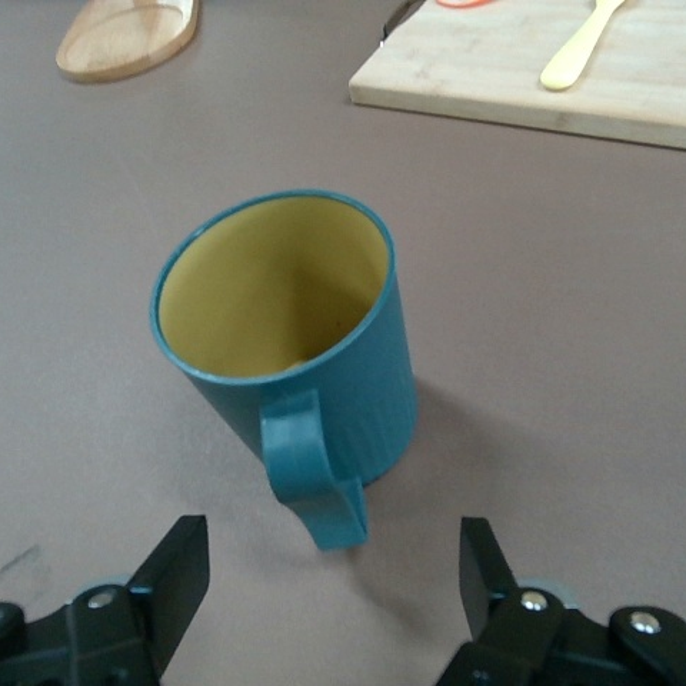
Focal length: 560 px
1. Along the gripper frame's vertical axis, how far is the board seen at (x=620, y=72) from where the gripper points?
0.220 m up
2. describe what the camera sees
A blue mug with a yellow inside sits on a grey-brown surface in front of two black gripper fingers, with a wooden dish and a pale board holding a yellow utensil behind it.
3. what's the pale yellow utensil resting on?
It's resting on the light-coloured board at the top right.
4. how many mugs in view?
Just one
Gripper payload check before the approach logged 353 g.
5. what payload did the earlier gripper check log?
The check logged 353 g.
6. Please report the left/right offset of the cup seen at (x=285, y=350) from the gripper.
0.027 m left
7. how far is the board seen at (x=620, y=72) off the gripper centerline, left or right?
0.170 m right
